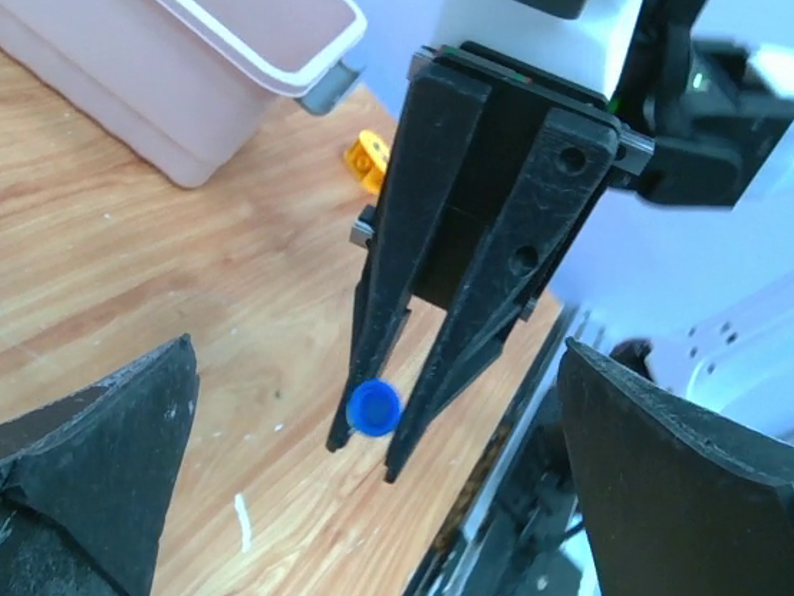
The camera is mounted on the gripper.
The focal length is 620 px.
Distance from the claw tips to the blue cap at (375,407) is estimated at 1.3 centimeters.
